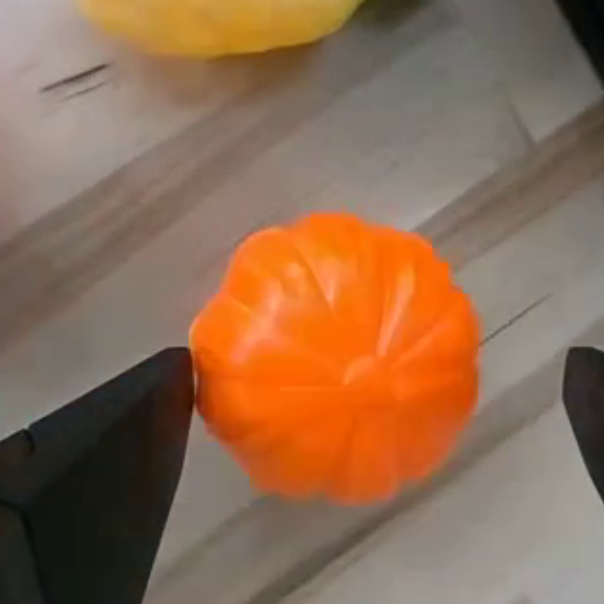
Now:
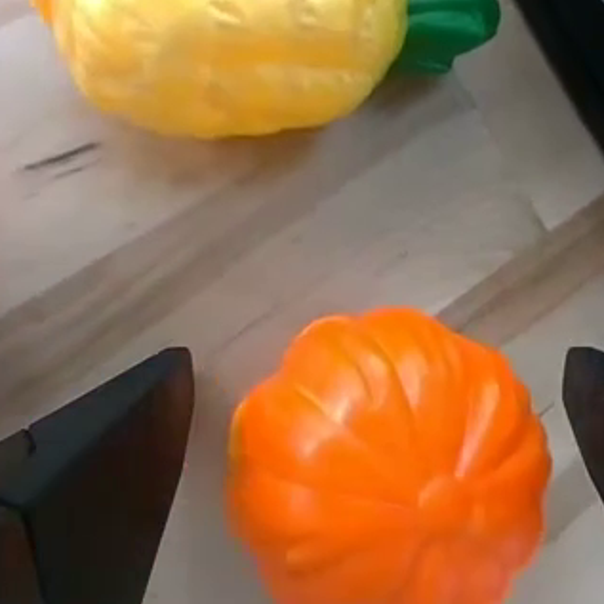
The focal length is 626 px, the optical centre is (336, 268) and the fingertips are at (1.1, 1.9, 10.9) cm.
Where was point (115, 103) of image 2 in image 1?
[117, 27]
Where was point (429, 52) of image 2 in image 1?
out of view
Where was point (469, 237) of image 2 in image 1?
[458, 148]
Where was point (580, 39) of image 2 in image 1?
out of view
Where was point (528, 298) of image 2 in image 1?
[514, 206]
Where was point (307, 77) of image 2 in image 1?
out of view
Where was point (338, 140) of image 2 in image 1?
[331, 55]
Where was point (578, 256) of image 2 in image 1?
[565, 167]
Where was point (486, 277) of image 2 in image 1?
[473, 187]
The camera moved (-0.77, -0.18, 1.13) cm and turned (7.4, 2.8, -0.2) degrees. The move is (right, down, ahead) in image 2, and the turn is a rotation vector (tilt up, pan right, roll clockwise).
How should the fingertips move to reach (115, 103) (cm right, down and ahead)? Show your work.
Same point in image 1: (117, 27)
Lens distortion: small
Corrected for the turn = (117, 27) rotated by (-7.4, -2.8, 0.2) degrees = (92, 112)
Parallax in x = 92 - 115 = -23 px
Pixels from centre = 92 - 336 = -244 px
Depth = (focal length * move right - pixels from centre * move ahead) / parallax = (626 * (-0.77) - (-244) * 1.13) / (-23) = (-482.02 - (-275.72)) / (-23) = -206.3 / (-23) = 9.0 cm
Right of the camera = (x - centre x) * depth / focal length = (115 - 336) * 9.0 / 626 = -3.2 cm
Down from the camera = (y - centre y) * depth / focal length = (103 - 268) * 9.0 / 626 = -2.4 cm
From the fingertips = (right, down, depth) - fingertips = (-3.2, -2.4, 9.0) - (1.1, 1.9, 10.9) = (-4.3, -4.3, -1.9) cm
Would the fingertips close on that exact spot? no
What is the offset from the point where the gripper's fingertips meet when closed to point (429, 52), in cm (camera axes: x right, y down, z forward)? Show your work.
Same point in image 1: out of view, so can't triangulate
Estimated depth ~ 11.2 cm
Right of the camera = (x - centre x) * depth / focal length = (429 - 336) * 11.2 / 626 = 1.7 cm
Down from the camera = (y - centre y) * depth / focal length = (52 - 268) * 11.2 / 626 = -3.9 cm
From the fingertips = (right, down, depth) - fingertips = (1.7, -3.9, 11.2) - (1.1, 1.9, 10.9) = (0.6, -5.8, 0.3) cm
Would the fingertips close on that exact spot? no
